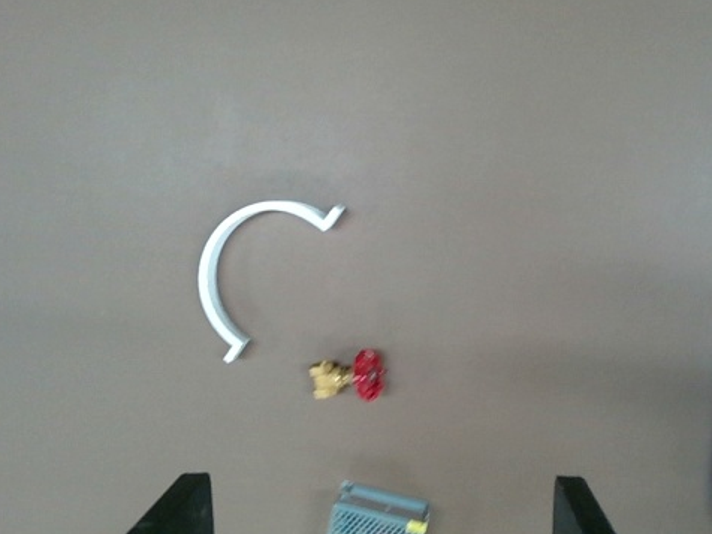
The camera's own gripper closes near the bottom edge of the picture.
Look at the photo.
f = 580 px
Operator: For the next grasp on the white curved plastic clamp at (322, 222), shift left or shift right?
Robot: Left.
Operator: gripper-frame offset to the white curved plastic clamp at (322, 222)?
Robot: Left 8.7 cm; up 9.2 cm; forward 42.2 cm.
